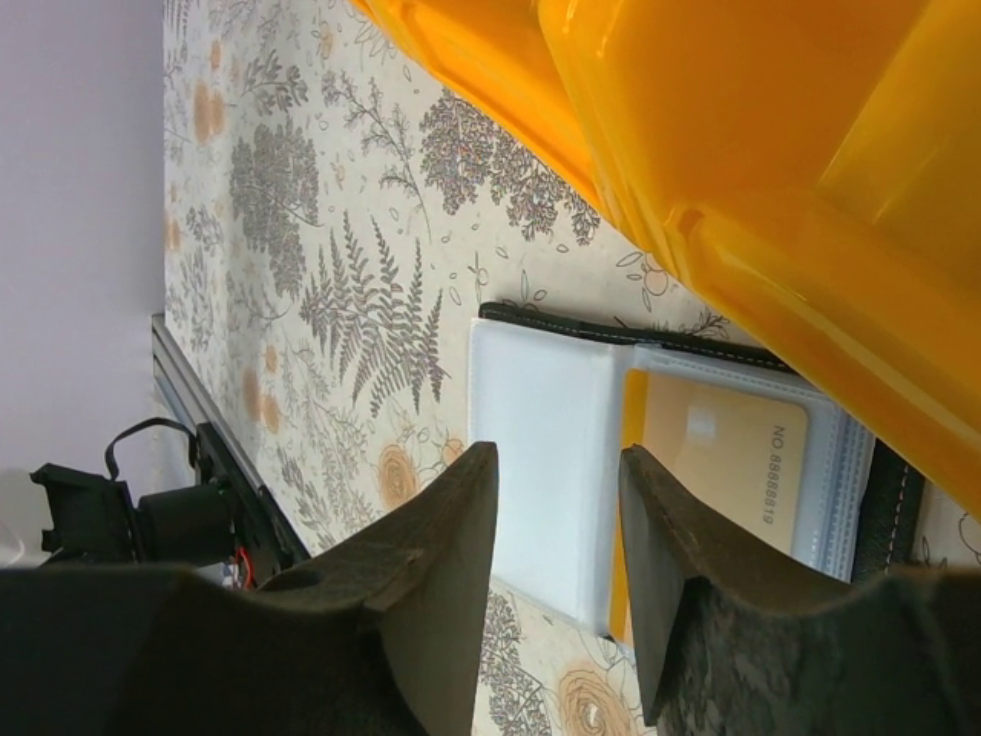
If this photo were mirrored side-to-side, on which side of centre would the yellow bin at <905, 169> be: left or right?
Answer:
Left.
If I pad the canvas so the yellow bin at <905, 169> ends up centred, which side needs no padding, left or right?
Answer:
Left.
